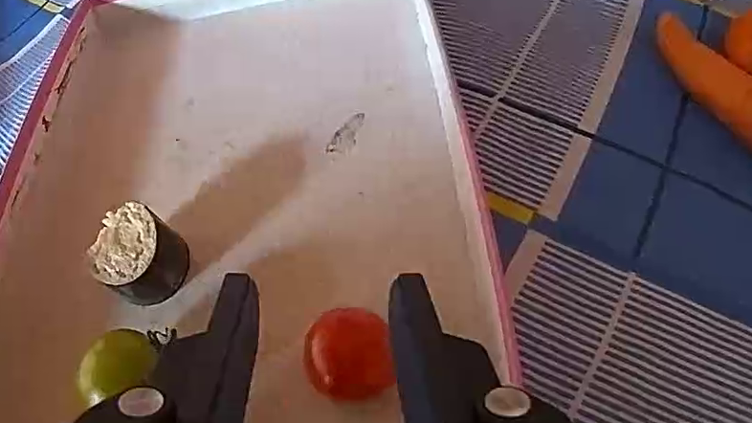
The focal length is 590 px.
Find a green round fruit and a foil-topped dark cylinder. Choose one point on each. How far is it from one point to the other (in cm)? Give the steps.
Green round fruit: pixel (116, 366), depth ≈ 15.7 cm
Foil-topped dark cylinder: pixel (135, 251), depth ≈ 19.3 cm
Offset across the image ≈ 2.8 cm
Depth offset = 19.3 - 15.7 = 3.6 cm
Distance = √(offset across the image² + depth offset²) = √(2.8² + 3.6²) = 4.6 cm
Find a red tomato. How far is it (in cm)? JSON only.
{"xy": [350, 353], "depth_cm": 15.7}
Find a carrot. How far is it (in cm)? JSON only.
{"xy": [738, 98], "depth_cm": 19.8}
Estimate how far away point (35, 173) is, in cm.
24.4
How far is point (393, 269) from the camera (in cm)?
19.6
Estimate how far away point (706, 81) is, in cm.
21.1
